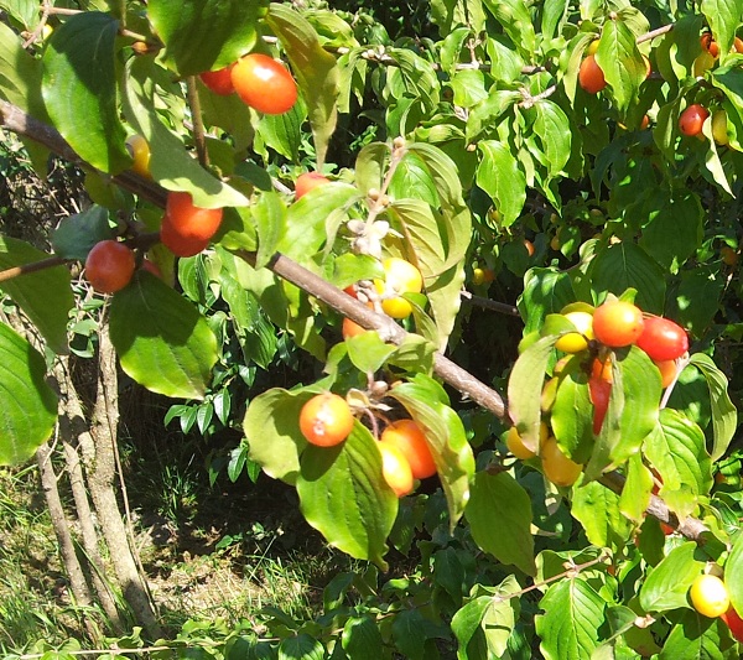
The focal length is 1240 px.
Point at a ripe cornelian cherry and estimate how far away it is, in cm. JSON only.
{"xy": [264, 84], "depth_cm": 33.0}
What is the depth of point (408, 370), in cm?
35.2
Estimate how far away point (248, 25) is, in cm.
30.0
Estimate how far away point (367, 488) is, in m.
0.336
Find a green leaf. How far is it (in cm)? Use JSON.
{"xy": [86, 89], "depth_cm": 30.3}
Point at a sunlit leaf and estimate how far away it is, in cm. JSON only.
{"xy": [348, 495], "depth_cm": 33.8}
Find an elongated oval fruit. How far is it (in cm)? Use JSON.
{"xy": [326, 420], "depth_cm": 32.0}
